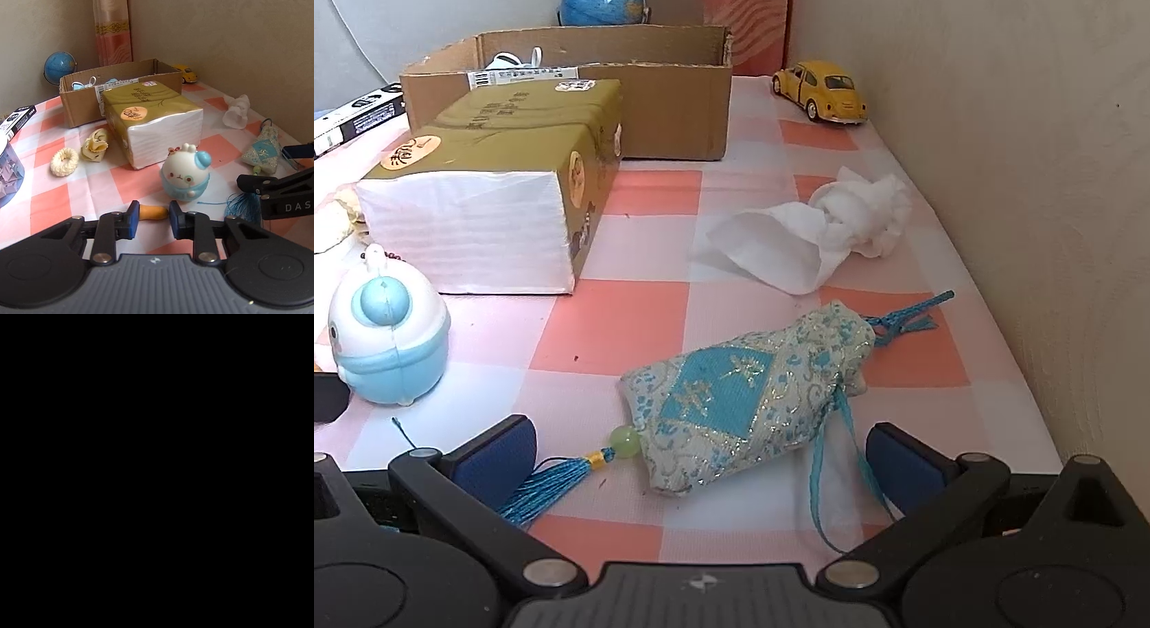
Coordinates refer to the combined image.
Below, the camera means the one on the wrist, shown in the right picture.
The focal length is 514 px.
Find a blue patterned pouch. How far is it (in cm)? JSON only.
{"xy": [742, 399], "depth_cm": 14.2}
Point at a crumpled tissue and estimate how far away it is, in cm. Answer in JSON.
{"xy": [831, 228], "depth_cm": 20.9}
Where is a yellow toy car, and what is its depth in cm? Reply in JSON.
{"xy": [824, 93], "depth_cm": 38.4}
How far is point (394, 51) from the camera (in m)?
1.149
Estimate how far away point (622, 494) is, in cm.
14.0
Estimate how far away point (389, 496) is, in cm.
7.2
